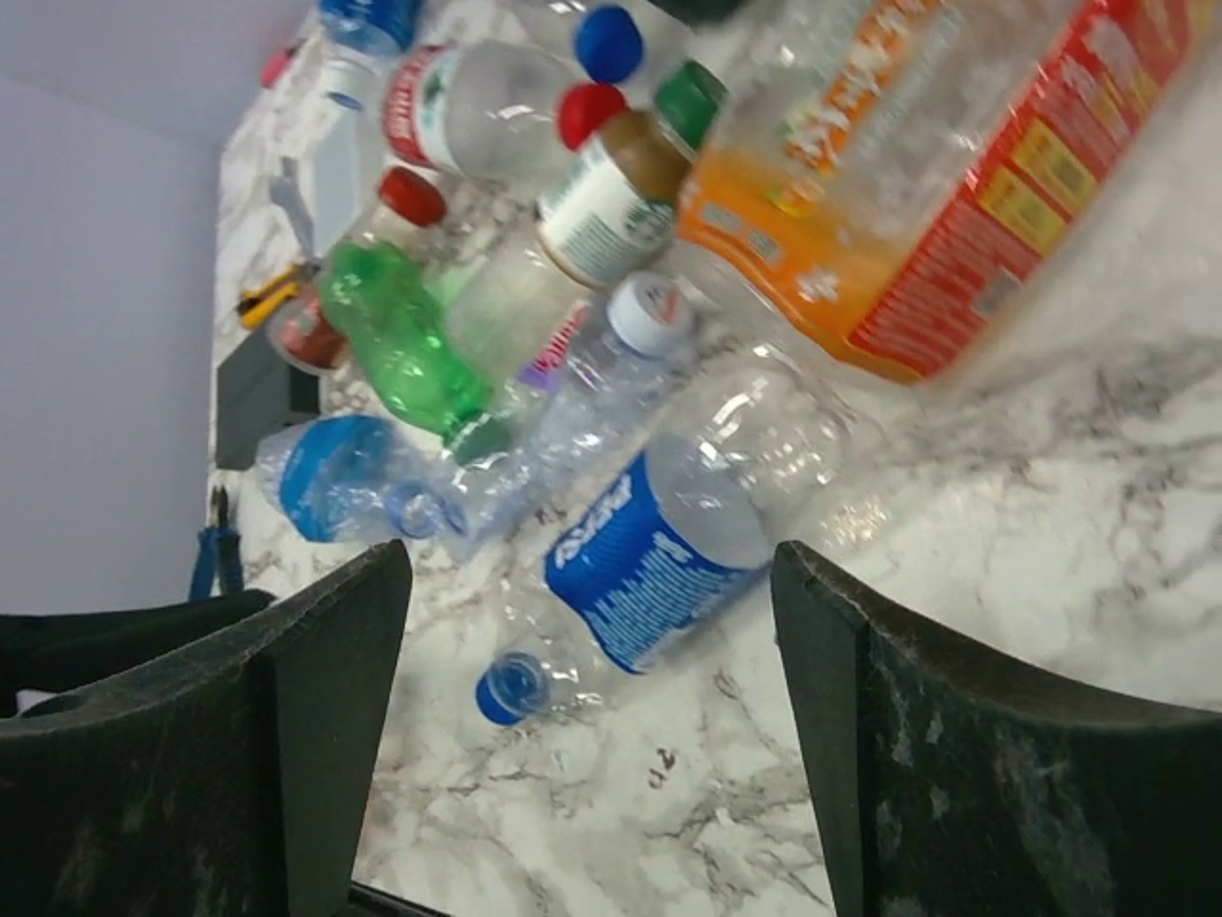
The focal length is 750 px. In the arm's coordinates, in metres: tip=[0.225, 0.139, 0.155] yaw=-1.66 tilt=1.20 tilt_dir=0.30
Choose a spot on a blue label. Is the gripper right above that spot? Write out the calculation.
Blue label: at (621, 568)
Going straight down, the gripper lands at: (912, 568)
Error right in the image ~ -0.090 m
Error up in the image ~ 0.002 m
Image right, in the arm's axes = (cos(yaw), sin(yaw)) = (cos(-1.66), sin(-1.66)) = (-0.089, -0.996)
Image up, in the arm's axes = (-sin(yaw), cos(yaw)) = (0.996, -0.089)
Move = error right * image right + error up * image up = -0.090 * (-0.089, -0.996) + 0.002 * (0.996, -0.089) = (0.010, 0.089) m
Goal = tip + move = (0.225, 0.139) + (0.010, 0.089) = (0.235, 0.228) m
Length of the move = sqrt(0.010**2 + 0.089**2) = 0.090 m
Lined up (within 0.02 m)? 0.090 >= 0.02, so no
